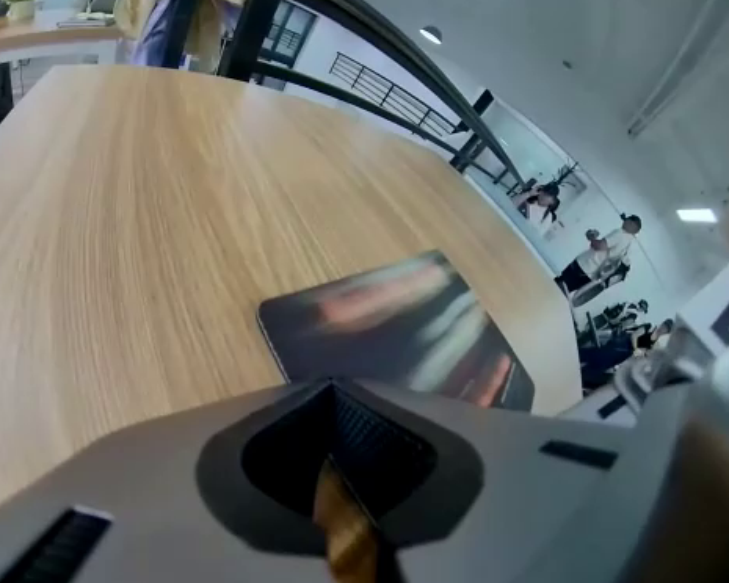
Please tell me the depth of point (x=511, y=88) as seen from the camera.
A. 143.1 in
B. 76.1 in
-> A
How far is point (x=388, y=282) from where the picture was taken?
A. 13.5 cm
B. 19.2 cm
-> B
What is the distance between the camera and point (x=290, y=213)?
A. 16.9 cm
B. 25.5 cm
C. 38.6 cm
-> A
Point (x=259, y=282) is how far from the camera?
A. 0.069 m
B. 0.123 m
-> B
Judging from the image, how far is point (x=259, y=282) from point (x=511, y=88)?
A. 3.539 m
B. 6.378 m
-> B
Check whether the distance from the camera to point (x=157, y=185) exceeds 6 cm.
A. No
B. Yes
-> B
